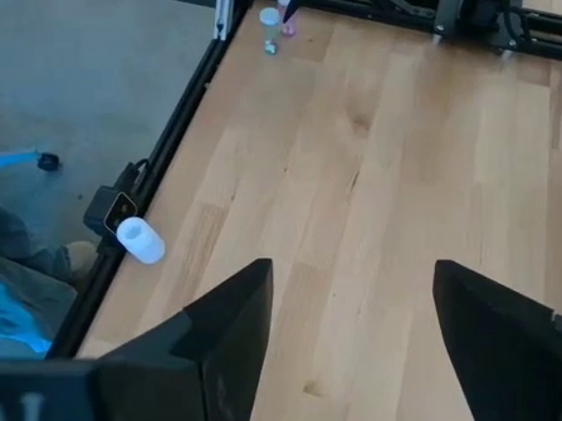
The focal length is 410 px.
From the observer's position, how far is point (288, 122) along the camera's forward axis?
21.84 inches

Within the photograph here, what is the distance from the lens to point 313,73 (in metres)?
0.590

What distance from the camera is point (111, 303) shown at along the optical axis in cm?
46.2

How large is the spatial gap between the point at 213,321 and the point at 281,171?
455 millimetres

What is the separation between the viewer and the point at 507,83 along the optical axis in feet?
1.851

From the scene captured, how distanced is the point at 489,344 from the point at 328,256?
39.3cm

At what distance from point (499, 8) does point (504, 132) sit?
0.185 metres

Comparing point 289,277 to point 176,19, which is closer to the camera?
point 289,277

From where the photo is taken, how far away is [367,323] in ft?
1.421

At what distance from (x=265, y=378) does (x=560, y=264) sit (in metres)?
0.357

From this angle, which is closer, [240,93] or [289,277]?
[289,277]

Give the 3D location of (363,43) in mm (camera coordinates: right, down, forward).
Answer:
(128, -256, 611)

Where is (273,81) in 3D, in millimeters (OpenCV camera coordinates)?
(-9, -186, 588)

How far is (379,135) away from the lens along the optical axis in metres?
0.537

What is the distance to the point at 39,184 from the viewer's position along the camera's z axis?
4.996ft

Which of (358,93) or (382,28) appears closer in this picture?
(358,93)

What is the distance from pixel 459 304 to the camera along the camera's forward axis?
8.8 centimetres

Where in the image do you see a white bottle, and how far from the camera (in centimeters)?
(140, 240), 43.3 centimeters
